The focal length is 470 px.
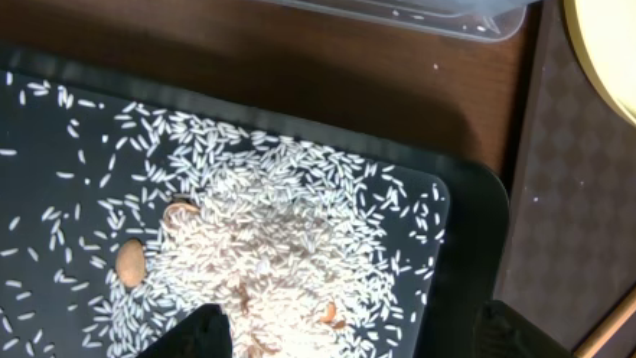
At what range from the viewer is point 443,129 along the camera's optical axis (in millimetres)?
237

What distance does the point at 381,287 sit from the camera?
9.36 inches

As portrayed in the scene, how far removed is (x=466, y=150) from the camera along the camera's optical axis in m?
0.241

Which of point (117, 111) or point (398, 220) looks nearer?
point (117, 111)

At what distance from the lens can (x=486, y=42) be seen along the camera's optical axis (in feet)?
0.774

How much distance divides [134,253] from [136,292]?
0.059 ft

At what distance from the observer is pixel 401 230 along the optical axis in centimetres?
23.7

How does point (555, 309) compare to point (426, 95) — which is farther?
point (555, 309)

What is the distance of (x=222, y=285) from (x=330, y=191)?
0.217 feet

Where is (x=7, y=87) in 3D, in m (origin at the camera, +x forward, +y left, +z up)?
(0.201, 0.129, 0.039)

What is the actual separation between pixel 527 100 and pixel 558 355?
0.203 metres

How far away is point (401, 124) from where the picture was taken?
233 mm

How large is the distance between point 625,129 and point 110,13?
27.2 centimetres

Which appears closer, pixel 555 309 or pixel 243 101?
pixel 243 101

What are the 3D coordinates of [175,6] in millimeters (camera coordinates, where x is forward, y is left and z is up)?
(209, 63, 77)

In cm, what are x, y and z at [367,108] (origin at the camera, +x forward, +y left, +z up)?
(22.9, -2.4, 3.5)

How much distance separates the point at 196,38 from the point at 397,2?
9.5 centimetres

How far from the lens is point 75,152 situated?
208 millimetres

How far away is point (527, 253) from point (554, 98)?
85mm

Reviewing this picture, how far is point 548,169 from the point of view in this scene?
247mm

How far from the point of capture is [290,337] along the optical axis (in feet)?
0.750
